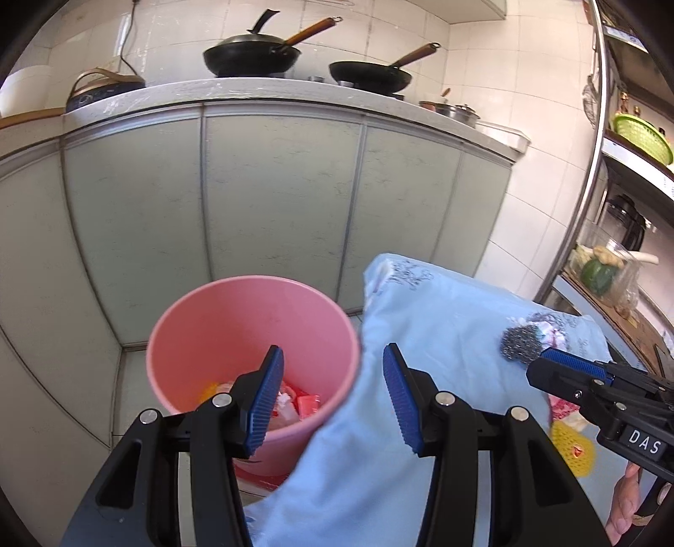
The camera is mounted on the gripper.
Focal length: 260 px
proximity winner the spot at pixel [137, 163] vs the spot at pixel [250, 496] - the spot at pixel [250, 496]
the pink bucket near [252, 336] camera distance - 14.6 inches
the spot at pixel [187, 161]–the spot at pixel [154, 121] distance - 5.2 inches
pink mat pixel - not found
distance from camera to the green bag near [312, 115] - no green bag in this image
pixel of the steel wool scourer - [520, 343]
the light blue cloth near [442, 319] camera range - 12.9 inches
